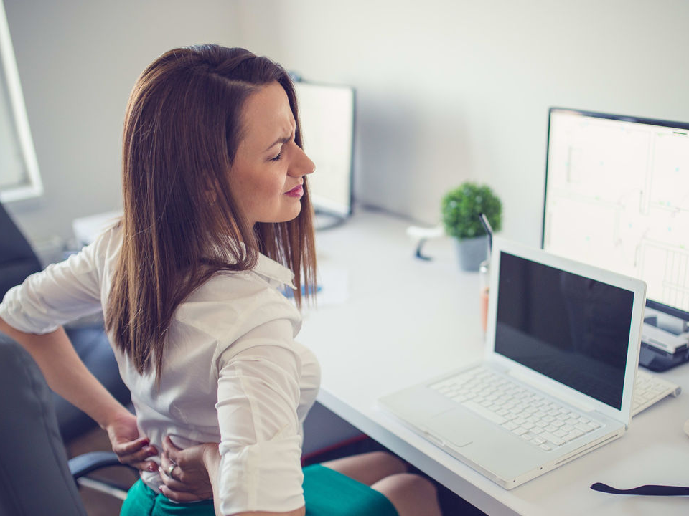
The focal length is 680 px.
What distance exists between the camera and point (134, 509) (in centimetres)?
108

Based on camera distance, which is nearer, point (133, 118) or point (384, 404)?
point (133, 118)

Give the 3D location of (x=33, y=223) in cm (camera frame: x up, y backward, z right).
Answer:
(12, -239, -106)

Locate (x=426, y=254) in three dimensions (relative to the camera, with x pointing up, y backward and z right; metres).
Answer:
(0.01, -1.79, 0.22)

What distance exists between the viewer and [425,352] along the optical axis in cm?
128

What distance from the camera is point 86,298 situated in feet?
3.74

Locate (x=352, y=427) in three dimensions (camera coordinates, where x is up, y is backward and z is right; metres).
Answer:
(-0.44, -1.77, 0.02)

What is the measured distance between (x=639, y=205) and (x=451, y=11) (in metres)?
0.82

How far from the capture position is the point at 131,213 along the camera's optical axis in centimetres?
91

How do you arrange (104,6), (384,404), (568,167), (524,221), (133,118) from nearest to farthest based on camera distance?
(133,118), (384,404), (568,167), (524,221), (104,6)

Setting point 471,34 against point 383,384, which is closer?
point 383,384

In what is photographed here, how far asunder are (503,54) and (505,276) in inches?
28.6

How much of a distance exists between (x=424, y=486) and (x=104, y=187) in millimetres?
1782

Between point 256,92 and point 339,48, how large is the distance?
134 centimetres

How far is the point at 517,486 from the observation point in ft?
2.92

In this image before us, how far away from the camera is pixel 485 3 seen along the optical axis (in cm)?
164

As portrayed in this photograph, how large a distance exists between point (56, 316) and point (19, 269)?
0.76 metres

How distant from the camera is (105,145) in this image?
2451 mm

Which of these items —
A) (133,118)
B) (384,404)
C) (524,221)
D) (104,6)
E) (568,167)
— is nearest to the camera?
(133,118)

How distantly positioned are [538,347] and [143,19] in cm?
192

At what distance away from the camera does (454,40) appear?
175cm

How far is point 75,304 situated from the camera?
1.15 meters

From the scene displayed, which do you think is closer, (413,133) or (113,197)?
(413,133)
